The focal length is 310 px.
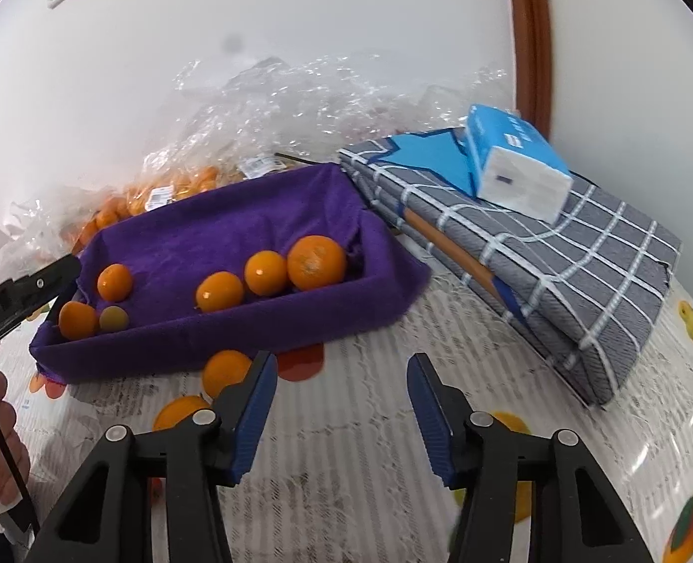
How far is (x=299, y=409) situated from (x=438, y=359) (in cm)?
8.7

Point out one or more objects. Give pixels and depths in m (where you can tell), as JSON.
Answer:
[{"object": "blue tissue pack", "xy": [515, 166], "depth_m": 0.217}, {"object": "purple towel", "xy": [236, 231], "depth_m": 0.301}, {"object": "folded grey checked cloth", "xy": [560, 261], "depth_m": 0.189}, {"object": "greenish-yellow fruit", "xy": [114, 319], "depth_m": 0.200}, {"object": "fruit-printed lace cloth", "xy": [385, 440]}]

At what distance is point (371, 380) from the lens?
0.558ft

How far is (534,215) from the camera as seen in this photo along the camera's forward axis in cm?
24.3

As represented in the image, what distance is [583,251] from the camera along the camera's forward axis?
205 mm

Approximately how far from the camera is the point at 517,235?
201mm

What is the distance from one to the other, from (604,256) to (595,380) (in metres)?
0.136

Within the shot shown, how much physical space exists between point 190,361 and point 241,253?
0.119 metres

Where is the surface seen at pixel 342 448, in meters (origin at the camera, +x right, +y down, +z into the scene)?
(-0.002, 0.086, 0.141)

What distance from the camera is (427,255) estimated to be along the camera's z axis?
245mm

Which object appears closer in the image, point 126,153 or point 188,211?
point 188,211

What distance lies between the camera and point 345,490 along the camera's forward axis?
0.124 meters

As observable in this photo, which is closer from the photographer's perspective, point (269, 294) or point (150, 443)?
point (150, 443)

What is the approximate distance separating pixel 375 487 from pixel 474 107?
380mm

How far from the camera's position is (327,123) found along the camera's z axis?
39.8 cm

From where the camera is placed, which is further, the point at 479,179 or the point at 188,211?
the point at 188,211

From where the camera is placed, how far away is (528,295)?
15.7cm

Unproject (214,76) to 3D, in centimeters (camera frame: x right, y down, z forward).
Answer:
(-20.3, -31.9, 36.6)
